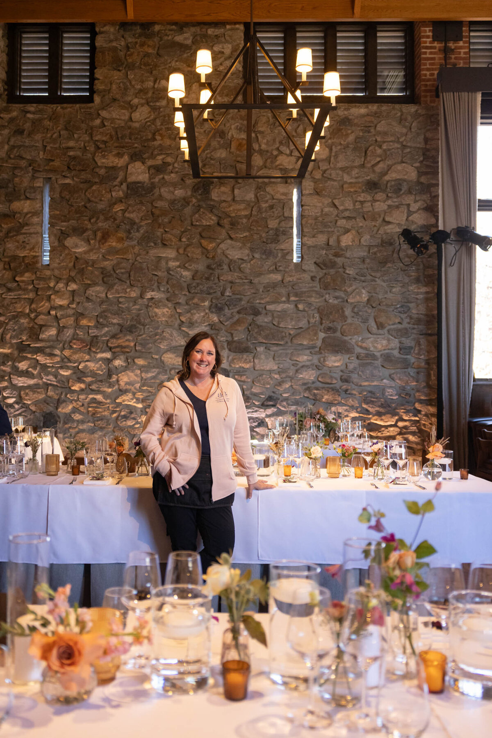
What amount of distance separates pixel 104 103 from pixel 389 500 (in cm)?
559

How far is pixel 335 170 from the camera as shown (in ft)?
22.5

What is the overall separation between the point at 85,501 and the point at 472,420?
15.3 feet

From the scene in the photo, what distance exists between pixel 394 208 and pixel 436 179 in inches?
22.3

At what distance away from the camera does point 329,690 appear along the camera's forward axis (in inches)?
46.1

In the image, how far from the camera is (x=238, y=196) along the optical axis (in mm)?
6836

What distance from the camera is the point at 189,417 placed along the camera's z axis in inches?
125

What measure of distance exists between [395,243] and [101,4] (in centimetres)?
401

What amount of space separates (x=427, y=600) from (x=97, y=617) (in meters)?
0.76

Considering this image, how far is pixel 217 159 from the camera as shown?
22.4 ft

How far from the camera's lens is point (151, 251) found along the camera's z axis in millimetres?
6832

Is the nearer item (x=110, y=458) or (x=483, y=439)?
(x=110, y=458)

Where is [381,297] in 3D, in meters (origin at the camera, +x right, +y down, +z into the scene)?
(1.49, -0.79, 6.83)

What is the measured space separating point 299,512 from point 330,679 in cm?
216

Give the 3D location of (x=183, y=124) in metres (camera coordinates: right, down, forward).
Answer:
(-0.47, -1.81, 4.59)

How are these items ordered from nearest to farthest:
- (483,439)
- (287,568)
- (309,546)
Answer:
(287,568)
(309,546)
(483,439)

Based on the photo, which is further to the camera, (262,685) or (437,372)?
(437,372)

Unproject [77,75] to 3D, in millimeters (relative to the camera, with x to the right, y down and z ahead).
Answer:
(-1904, -3319, 7004)

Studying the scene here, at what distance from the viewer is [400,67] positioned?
704 centimetres

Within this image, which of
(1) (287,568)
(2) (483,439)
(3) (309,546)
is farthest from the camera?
(2) (483,439)

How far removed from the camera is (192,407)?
10.4 feet

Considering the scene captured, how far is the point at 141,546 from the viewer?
329 centimetres

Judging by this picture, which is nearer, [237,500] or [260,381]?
[237,500]
